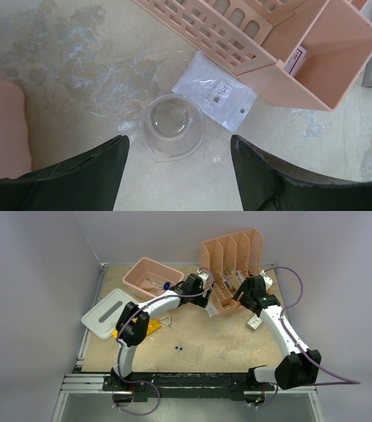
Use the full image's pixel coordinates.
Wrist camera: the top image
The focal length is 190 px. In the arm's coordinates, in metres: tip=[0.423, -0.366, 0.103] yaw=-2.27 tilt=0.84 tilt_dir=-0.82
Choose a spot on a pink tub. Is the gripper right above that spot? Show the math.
Pink tub: pixel (10, 127)
Going straight down, the gripper lands at: (172, 128)
Error right in the picture ≈ -0.152 m
Error up in the picture ≈ 0.005 m
Picture right, in the arm's axes = (cos(yaw), sin(yaw)) = (cos(-2.27), sin(-2.27)) = (-0.644, -0.765)
Picture up, in the arm's axes = (-sin(yaw), cos(yaw)) = (0.765, -0.644)
Move = error right × picture right + error up × picture up = -0.152 × (-0.644, -0.765) + 0.005 × (0.765, -0.644) = (0.102, 0.113) m
Target = tip + move = (0.423, -0.366) + (0.102, 0.113) = (0.525, -0.253) m
Distance to move = √(0.102² + 0.113²) = 0.152 m
Lined up (within 0.02 m)? 0.152 ≥ 0.02, so no
